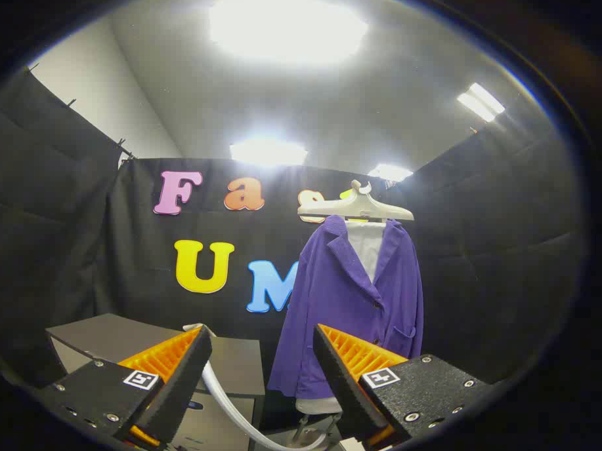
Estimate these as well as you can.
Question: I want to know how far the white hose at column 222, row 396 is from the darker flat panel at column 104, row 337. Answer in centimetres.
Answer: roughly 36.2 cm

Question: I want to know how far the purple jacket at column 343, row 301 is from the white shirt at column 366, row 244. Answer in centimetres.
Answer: roughly 18.5 cm

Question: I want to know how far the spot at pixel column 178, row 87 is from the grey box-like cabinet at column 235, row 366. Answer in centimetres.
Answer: roughly 230.9 cm

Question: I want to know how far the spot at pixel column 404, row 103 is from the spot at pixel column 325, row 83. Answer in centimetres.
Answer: roughly 87.0 cm

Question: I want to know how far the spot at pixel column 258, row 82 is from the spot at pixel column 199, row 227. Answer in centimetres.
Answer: roughly 161.4 cm

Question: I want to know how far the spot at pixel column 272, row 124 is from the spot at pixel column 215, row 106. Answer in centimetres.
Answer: roughly 71.8 cm

